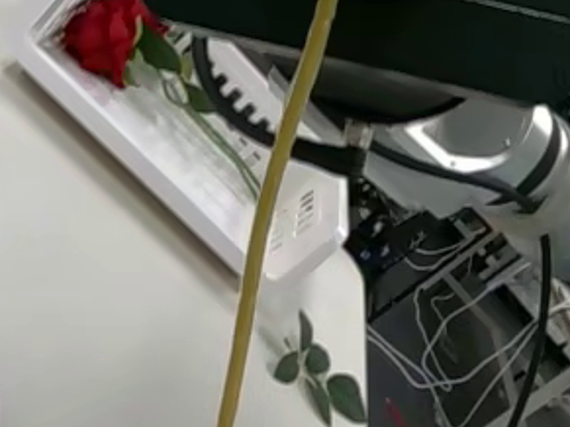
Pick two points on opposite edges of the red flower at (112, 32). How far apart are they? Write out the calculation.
Physical size ≈ 6.4 cm
Endpoints: (80, 9), (134, 49)
Size in the image = sqrt((134 - 80)^2 + (49 - 9)^2) = 67 px
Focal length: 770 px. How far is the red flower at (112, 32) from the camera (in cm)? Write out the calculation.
Depth = focal length * physical size / size in the image = 770 * 6.4 / 67 = 73.6 cm
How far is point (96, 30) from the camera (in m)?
0.769
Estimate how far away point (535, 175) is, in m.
0.403
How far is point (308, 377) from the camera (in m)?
0.778
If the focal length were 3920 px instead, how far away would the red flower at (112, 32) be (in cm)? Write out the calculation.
Depth = focal length * physical size / size in the image = 3920 * 6.4 / 67 = 374.4 cm
